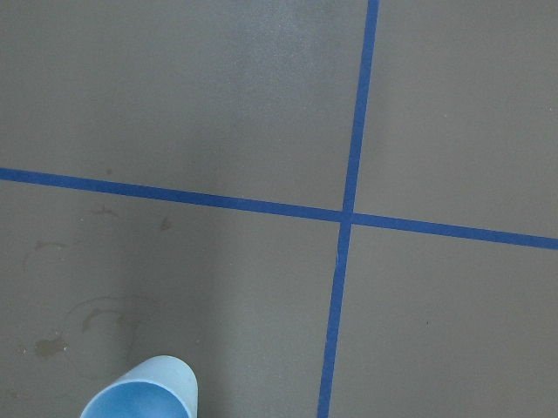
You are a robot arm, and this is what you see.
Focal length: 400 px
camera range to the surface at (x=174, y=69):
349 millimetres
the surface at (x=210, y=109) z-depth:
350 millimetres
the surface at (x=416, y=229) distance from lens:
358 millimetres
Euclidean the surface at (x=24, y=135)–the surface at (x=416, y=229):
347 millimetres
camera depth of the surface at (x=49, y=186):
339 millimetres
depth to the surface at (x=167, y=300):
343 millimetres
